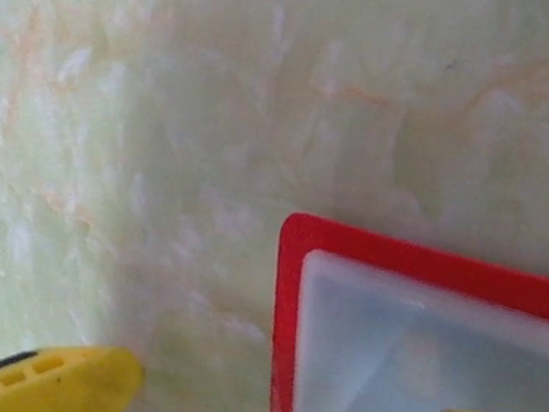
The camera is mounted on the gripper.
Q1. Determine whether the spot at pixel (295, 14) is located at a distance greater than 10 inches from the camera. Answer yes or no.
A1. no

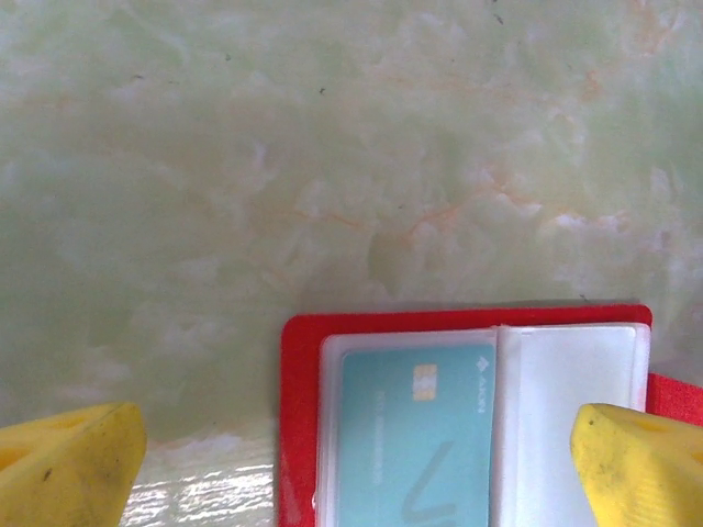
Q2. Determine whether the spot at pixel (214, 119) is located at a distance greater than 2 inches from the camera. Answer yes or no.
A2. yes

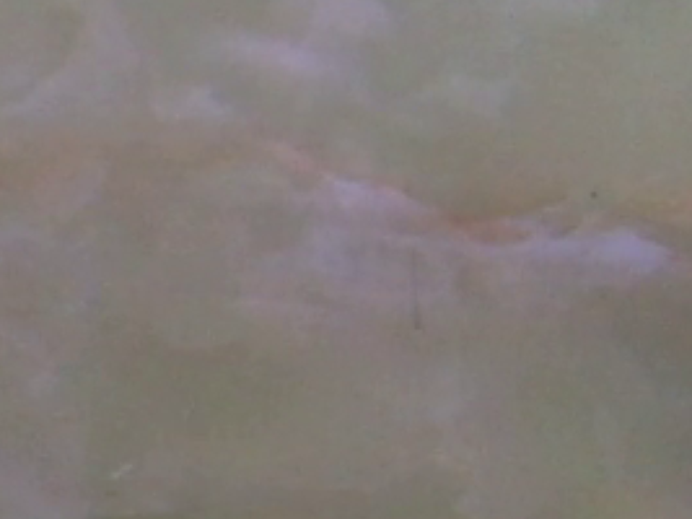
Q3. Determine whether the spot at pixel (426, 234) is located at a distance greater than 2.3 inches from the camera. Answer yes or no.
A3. yes

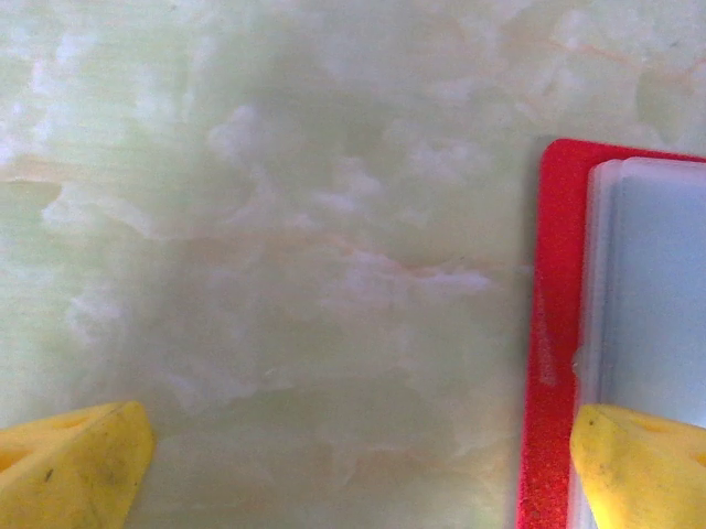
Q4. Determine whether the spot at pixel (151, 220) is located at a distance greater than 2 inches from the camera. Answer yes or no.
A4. yes

